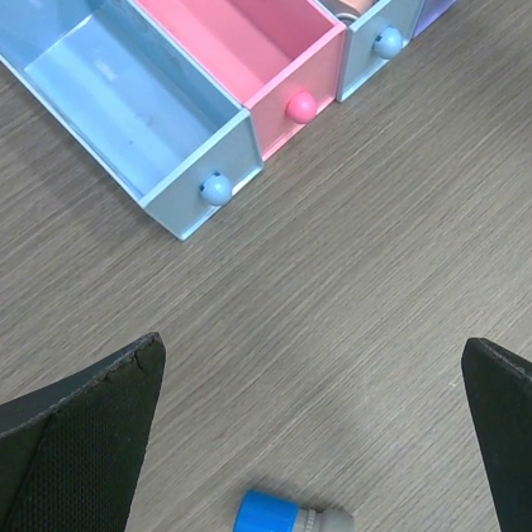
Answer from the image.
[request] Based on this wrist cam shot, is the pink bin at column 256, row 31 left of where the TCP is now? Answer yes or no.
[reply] Yes
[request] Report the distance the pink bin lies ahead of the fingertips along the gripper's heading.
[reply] About 278 mm along the axis.
